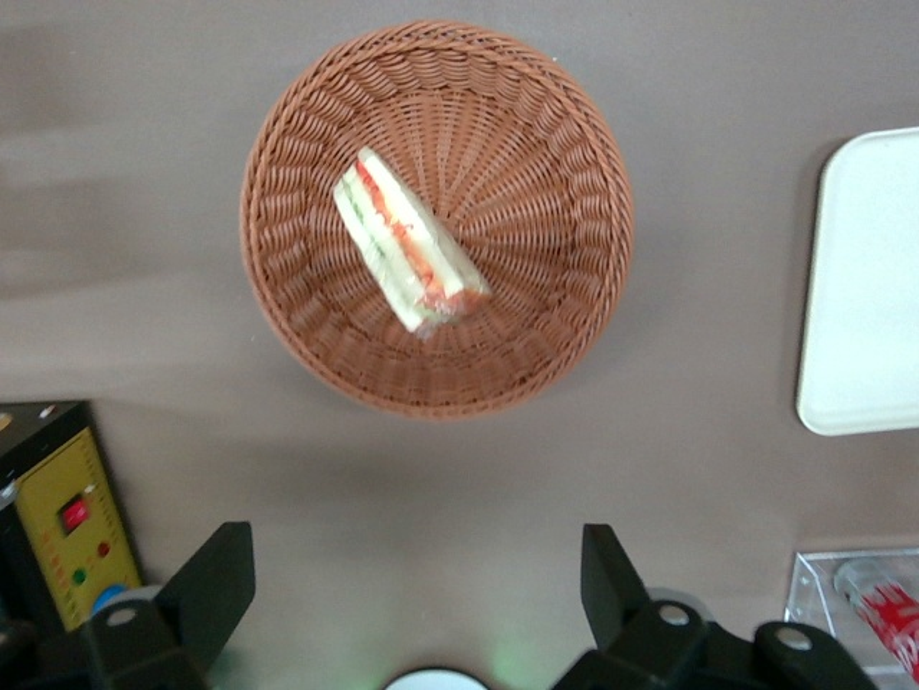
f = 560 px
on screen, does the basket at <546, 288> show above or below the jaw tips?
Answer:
above
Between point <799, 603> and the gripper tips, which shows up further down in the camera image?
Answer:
point <799, 603>
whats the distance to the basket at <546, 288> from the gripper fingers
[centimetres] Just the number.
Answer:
33.3
